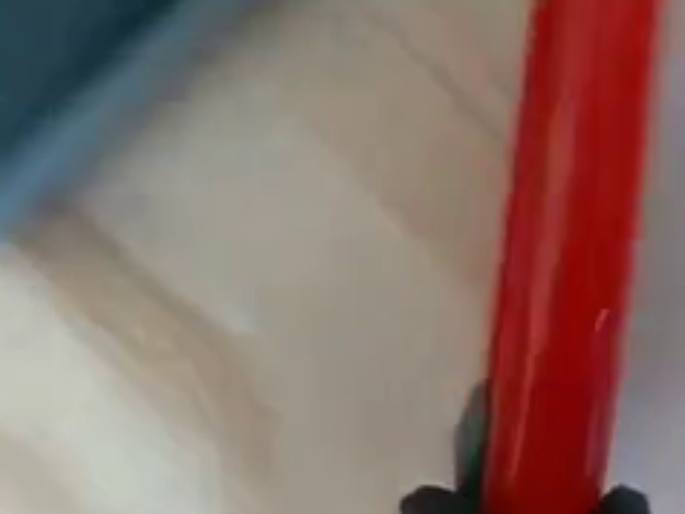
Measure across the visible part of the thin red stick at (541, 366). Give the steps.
Physical size: about 1.4 cm
Edge pixels: (490, 360), (616, 376)
Apparent size = sqrt((616 - 490)^2 + (376 - 360)^2) = 127 px
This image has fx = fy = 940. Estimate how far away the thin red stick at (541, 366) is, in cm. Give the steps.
Distance = focal length * physical size / apparent size = 940 * 1.4 / 127 = 10.4 cm
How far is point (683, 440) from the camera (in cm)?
12.6
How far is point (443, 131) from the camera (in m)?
0.11
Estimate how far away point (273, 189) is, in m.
0.12
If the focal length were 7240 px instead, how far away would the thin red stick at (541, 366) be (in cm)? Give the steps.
Distance = focal length * physical size / apparent size = 7240 * 1.4 / 127 = 79.8 cm
